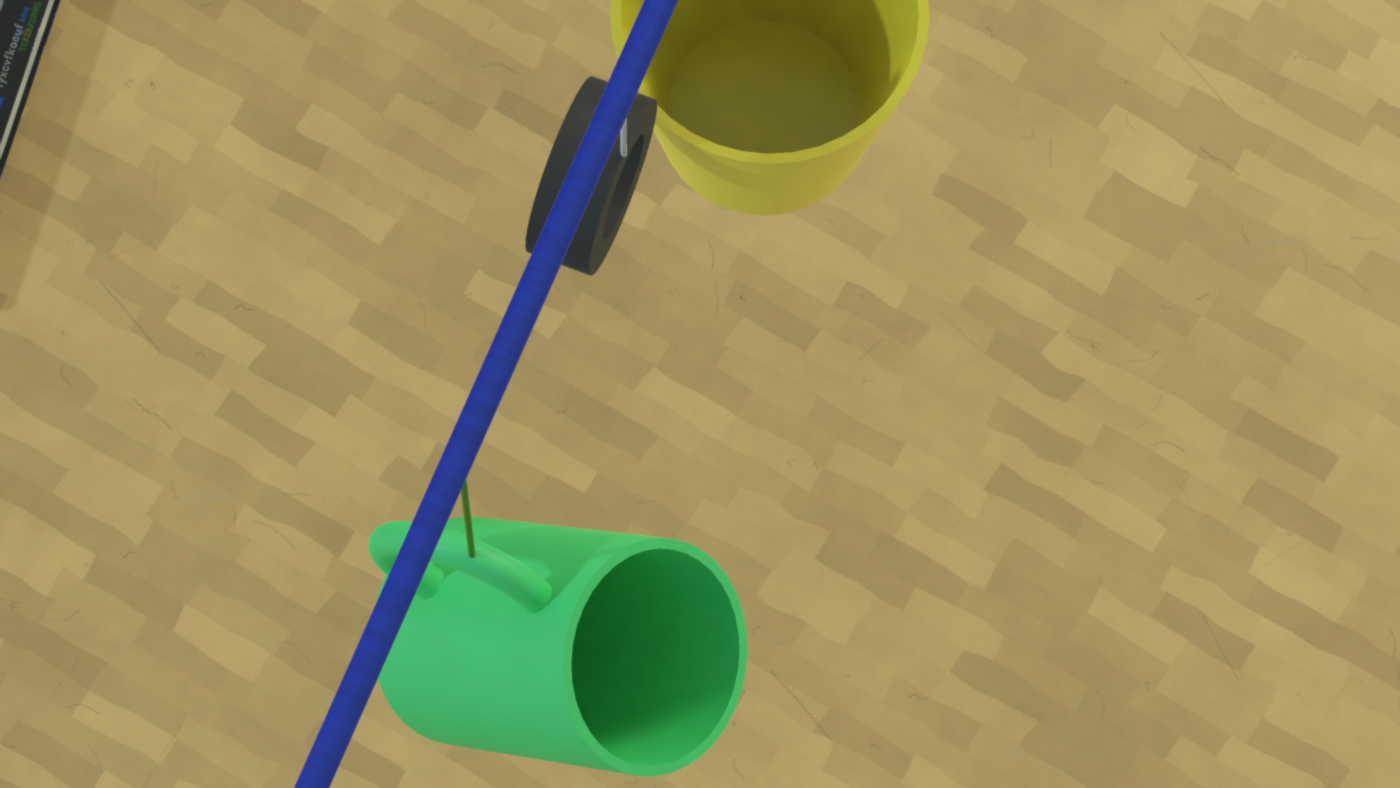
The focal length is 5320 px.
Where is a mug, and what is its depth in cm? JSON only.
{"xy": [519, 634], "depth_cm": 149.2}
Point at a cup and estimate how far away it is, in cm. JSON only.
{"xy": [776, 91], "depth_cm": 159.5}
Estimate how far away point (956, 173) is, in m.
1.89
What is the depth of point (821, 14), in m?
1.59
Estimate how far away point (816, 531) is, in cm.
185.2
